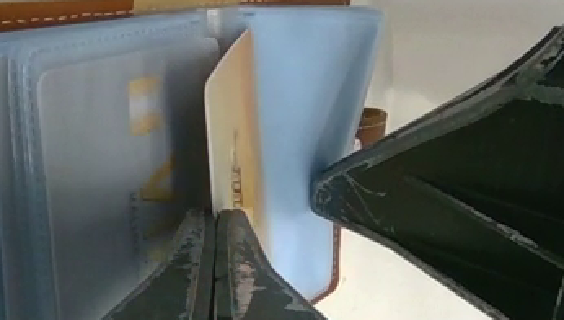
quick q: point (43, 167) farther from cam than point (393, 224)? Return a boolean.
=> false
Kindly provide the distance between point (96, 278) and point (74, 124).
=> 30 mm
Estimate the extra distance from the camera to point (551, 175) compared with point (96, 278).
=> 37 mm
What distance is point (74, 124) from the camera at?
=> 124 mm
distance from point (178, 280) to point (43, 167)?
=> 35 mm
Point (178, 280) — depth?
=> 101 mm
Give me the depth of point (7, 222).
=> 116 mm
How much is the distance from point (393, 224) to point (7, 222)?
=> 116 mm
